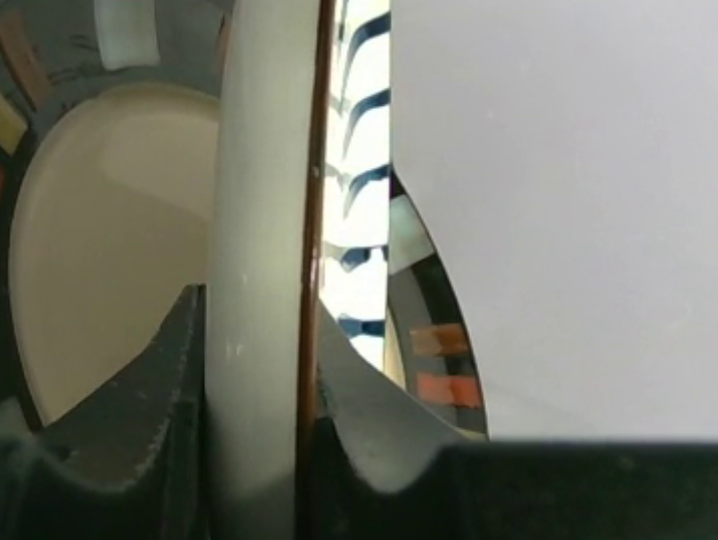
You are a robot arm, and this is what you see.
Prompt: Who's farther from the camera here, the spot at 614,133 or the spot at 173,490?
Response: the spot at 614,133

Prompt: I want to know how far the spot at 532,270 is from the camera. Use cm. A rough figure will do. Spell it out.
Response: fifty-four centimetres

Prompt: Judge whether the spot at 5,9 lies more than 9.2 centimetres away from the camera. (yes/no)
Response: yes

Prompt: From where this photo was taken, how far away is the spot at 602,292, in cm? A rough figure will do. Spell it out.
Response: fifty-two centimetres

